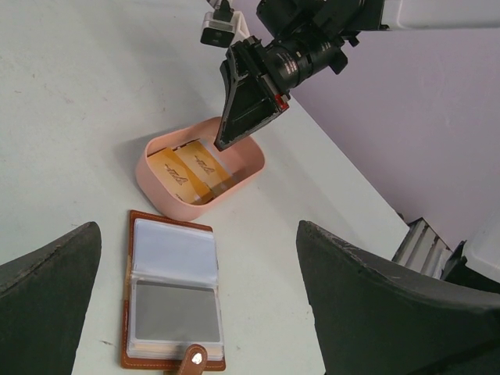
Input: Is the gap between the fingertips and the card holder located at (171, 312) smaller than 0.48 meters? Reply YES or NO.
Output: YES
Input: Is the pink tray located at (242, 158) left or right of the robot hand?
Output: right
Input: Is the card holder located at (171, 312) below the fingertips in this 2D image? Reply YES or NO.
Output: YES
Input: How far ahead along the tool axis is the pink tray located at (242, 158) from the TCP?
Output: 0.265 meters
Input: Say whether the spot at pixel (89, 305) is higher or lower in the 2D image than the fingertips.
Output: lower
